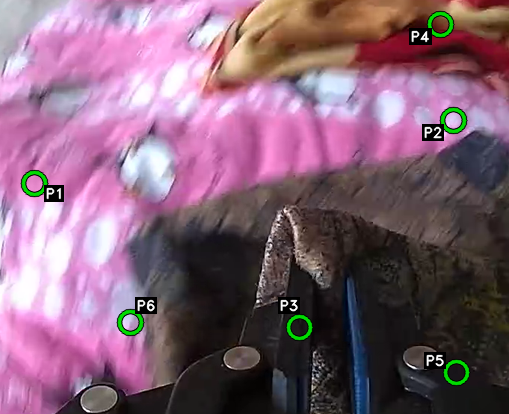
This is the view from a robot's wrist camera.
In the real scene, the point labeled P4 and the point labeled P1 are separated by 26.9cm, point to point.
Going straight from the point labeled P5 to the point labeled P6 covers 17.0cm.
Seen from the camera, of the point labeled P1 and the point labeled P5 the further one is the point labeled P1.
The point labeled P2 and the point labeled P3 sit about 21.4cm from each other.
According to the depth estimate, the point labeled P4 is 26.5cm from the camera.
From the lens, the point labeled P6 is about 21.4cm away.
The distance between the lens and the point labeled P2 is 26.0cm.
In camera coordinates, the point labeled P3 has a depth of 9.6cm.
